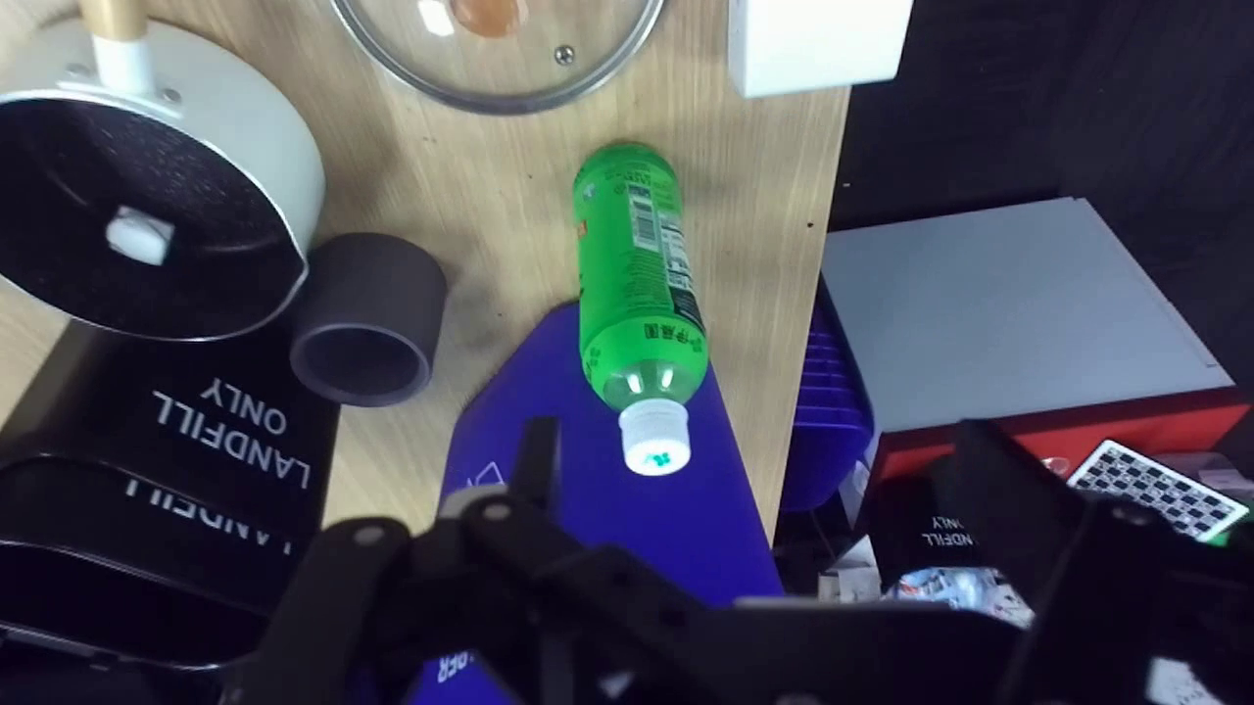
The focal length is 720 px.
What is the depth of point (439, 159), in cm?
43.7
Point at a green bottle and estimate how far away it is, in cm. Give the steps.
Location: (642, 329)
Edge pixels: (580, 320), (696, 299)
Size in the image = √((696 − 580)² + (320 − 299)²) = 118 px
Real size ≈ 5.9 cm
Depth = focal length × real size ÷ size in the image = 720 × 5.9 ÷ 118 = 36.0 cm
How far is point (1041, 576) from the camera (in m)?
0.129
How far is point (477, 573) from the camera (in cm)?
11.1
